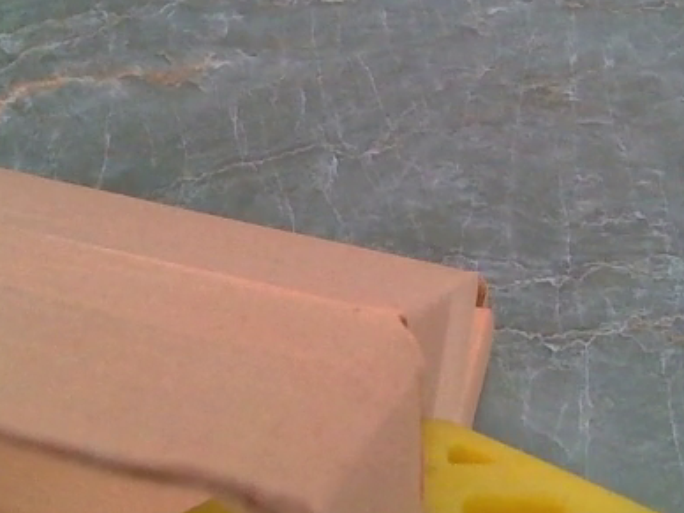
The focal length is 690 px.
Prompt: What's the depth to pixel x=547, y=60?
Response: 23.0 centimetres

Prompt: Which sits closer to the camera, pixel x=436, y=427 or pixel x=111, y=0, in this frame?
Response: pixel x=436, y=427

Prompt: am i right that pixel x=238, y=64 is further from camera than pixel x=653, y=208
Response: yep

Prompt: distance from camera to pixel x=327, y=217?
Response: 22.3 centimetres

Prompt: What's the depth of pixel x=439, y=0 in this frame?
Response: 24.6 centimetres

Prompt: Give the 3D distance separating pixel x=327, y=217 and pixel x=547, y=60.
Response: 9.5 centimetres

